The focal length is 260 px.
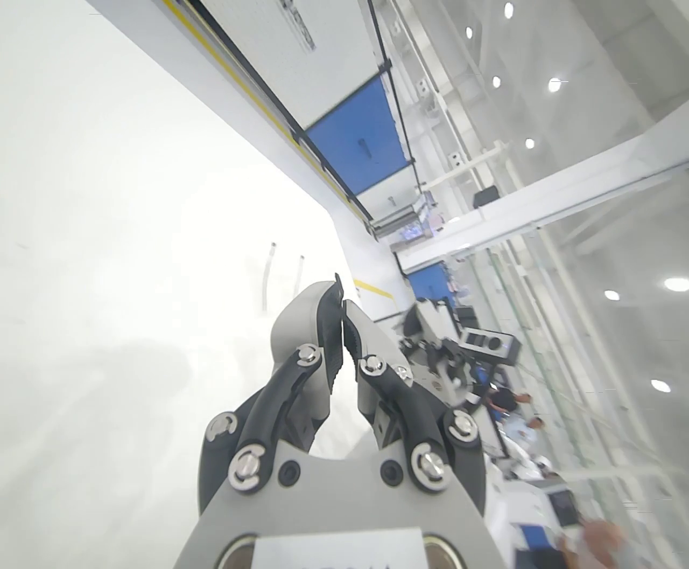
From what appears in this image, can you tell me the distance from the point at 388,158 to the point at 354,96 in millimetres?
842

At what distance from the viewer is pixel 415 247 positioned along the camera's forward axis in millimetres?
4317

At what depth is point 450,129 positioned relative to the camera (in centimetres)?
471.7

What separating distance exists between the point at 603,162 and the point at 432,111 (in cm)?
328.3

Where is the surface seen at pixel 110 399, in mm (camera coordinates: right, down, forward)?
(-159, 67, 163)

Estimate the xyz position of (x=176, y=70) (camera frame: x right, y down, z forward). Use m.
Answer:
(-0.812, -1.137, 1.163)

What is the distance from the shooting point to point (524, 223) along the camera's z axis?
3341 millimetres

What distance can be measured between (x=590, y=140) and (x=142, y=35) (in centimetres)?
458.4

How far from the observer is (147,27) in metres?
1.08

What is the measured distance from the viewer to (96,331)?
0.17m

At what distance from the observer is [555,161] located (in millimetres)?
3619

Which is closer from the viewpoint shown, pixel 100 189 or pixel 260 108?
pixel 100 189

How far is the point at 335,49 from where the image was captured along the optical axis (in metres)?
1.64

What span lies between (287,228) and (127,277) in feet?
1.00

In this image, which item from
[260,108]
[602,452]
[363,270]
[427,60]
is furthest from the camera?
[427,60]

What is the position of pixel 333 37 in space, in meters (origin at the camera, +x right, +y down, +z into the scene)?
(-0.055, -1.753, 1.579)

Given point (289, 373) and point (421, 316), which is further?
point (421, 316)

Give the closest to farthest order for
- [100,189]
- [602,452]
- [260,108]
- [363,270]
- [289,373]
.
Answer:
[289,373]
[100,189]
[260,108]
[363,270]
[602,452]

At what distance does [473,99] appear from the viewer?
464.6 centimetres

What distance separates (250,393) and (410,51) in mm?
6887

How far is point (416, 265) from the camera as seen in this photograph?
4358mm

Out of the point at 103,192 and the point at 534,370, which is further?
the point at 534,370

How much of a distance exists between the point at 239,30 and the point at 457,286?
4.79m
